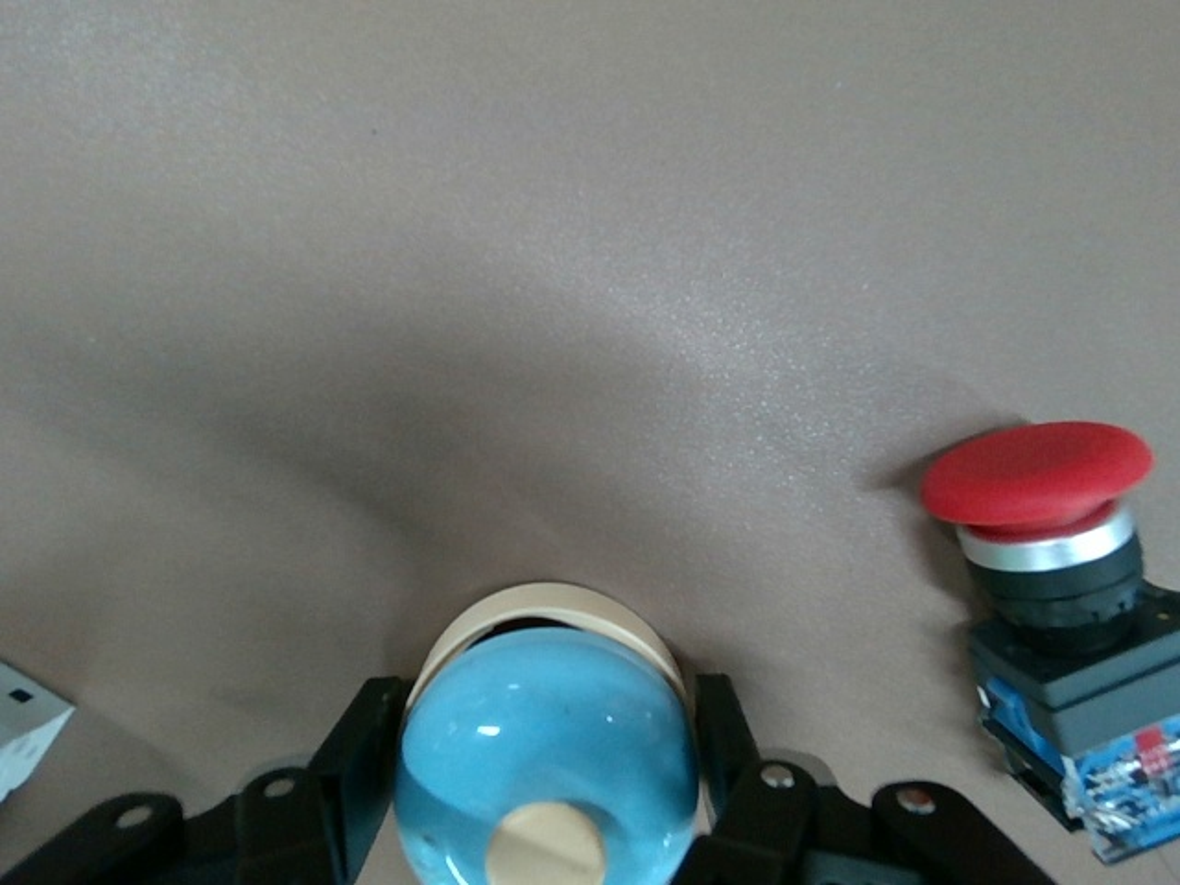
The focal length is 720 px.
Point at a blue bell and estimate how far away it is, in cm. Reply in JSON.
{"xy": [548, 758], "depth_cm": 12.1}
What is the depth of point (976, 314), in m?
0.15
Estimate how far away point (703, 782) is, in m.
0.14
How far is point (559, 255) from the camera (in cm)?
14.5
